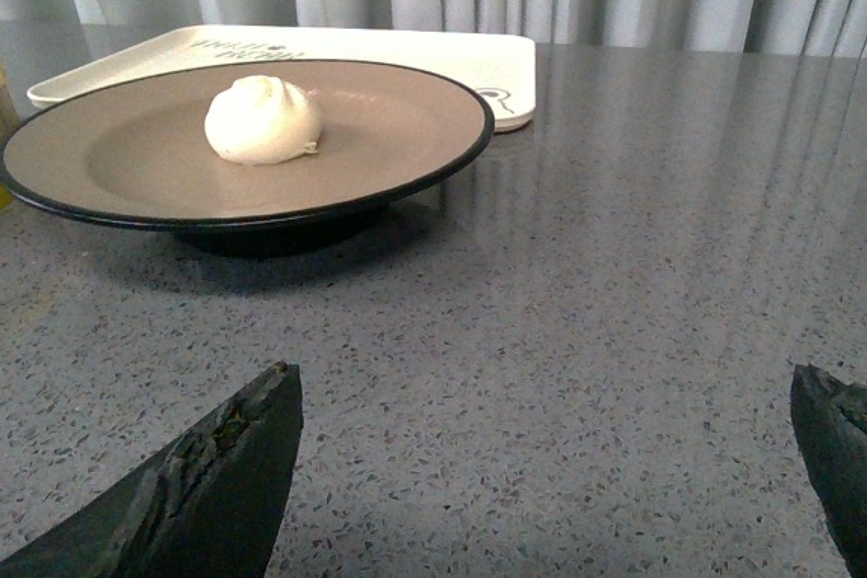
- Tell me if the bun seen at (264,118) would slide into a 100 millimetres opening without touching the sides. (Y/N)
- Y
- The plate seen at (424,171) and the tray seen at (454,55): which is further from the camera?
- the tray
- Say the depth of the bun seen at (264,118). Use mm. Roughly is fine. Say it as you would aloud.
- two hundred eighty-nine millimetres
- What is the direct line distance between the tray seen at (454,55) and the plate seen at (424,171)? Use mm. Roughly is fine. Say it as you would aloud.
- three hundred eighty-nine millimetres
